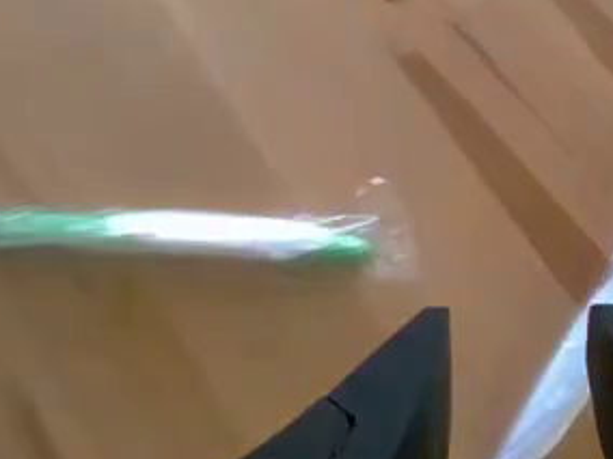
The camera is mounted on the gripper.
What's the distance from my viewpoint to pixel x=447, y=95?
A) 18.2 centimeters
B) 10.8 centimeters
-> A) 18.2 centimeters
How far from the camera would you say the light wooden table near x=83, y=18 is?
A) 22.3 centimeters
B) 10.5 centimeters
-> A) 22.3 centimeters
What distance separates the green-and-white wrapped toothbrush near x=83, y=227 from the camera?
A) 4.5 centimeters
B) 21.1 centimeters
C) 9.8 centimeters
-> B) 21.1 centimeters
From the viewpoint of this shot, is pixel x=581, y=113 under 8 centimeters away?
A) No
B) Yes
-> A) No
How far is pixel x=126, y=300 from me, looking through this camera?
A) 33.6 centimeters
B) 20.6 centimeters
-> B) 20.6 centimeters
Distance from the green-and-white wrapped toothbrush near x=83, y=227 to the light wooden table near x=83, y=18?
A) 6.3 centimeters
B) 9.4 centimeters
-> A) 6.3 centimeters
